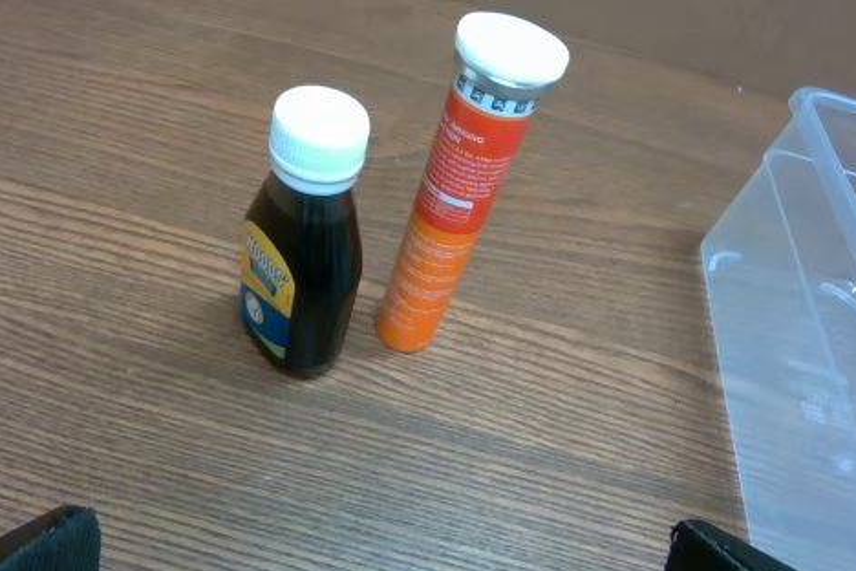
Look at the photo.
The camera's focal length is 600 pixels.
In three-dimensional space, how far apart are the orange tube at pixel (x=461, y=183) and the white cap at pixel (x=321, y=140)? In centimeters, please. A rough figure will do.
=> 5 centimeters
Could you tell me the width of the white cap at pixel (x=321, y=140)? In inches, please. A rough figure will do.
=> 1 inch
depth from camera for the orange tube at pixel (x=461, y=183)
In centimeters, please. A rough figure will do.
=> 20 centimeters
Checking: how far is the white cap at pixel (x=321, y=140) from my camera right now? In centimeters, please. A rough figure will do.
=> 17 centimeters
